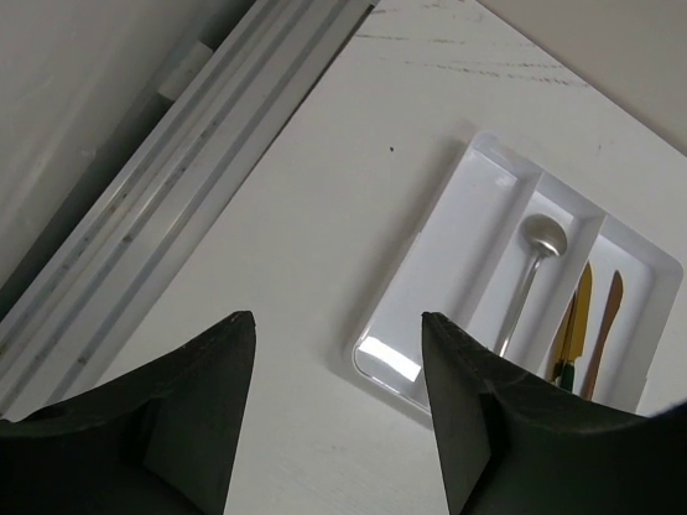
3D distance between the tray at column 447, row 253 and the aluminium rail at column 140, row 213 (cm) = 29.1
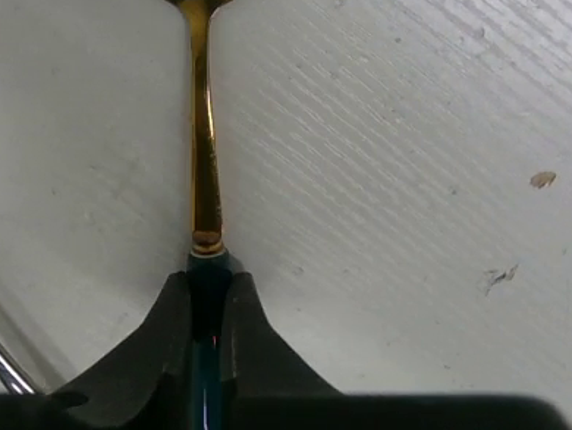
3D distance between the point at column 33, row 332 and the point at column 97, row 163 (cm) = 5.5
